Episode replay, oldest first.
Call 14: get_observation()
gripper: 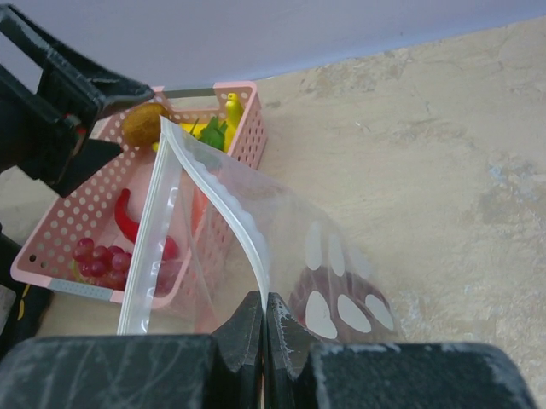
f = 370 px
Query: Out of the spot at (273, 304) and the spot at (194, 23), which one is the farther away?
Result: the spot at (194, 23)
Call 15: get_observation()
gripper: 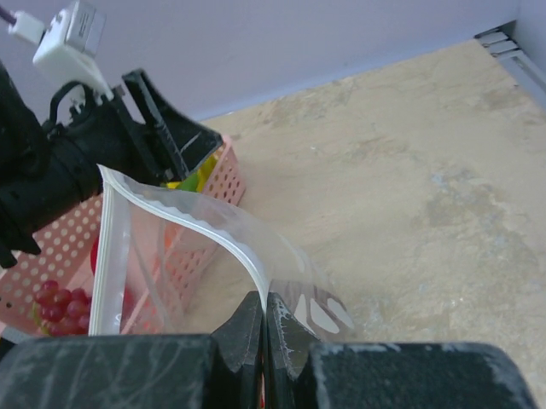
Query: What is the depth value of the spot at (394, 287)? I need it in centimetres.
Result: 37.3 cm
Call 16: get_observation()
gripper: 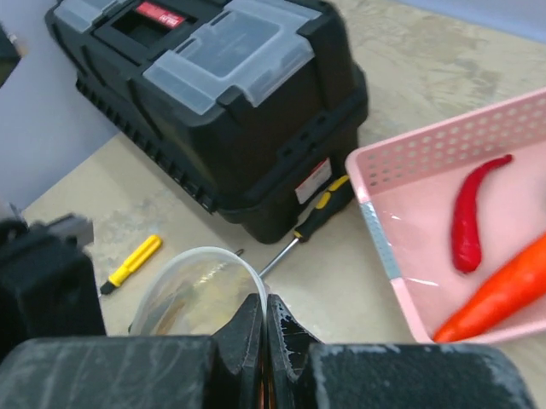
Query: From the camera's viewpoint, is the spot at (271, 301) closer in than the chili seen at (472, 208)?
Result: yes
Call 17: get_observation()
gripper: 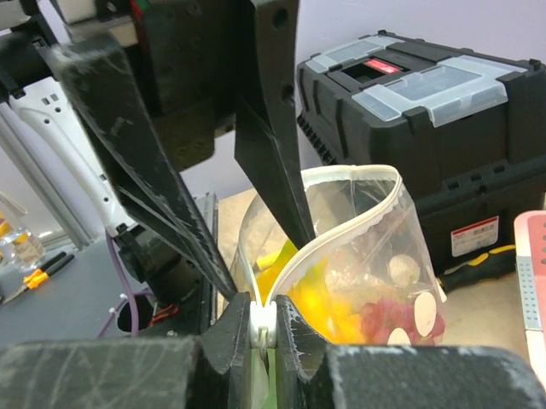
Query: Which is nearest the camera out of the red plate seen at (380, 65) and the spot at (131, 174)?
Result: the spot at (131, 174)
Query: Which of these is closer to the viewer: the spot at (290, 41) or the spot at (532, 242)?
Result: the spot at (290, 41)
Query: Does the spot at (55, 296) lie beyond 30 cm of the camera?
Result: yes
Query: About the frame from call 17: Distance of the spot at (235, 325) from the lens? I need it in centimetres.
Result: 10.0 cm
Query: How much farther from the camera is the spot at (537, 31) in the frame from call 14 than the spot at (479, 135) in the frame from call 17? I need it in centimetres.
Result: 15.4 cm
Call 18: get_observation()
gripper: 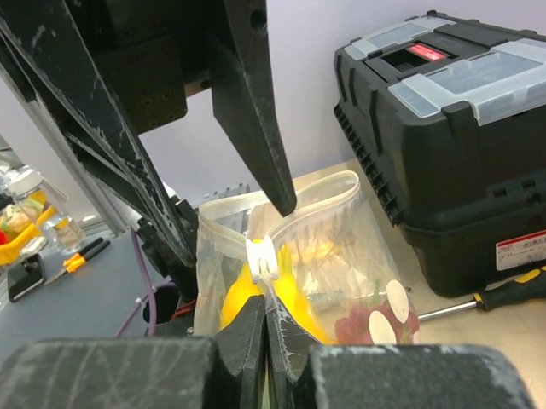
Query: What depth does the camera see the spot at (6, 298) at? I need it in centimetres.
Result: 74.6 cm
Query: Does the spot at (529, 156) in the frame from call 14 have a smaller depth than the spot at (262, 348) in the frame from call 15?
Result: no
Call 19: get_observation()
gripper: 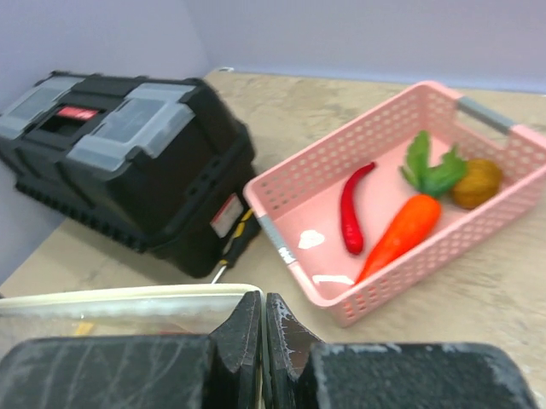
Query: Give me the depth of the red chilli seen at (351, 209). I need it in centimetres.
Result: 47.5 cm
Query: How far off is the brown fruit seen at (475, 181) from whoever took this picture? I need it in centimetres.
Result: 42.3 cm
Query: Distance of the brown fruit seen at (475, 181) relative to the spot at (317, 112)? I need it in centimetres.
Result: 32.6 cm
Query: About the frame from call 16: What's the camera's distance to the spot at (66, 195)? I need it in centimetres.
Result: 60.6 cm
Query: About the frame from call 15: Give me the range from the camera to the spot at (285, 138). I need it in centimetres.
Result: 55.8 cm
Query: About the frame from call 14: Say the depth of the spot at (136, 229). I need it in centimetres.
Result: 45.7 cm
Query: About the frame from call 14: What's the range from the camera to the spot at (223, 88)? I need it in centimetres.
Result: 47.1 cm
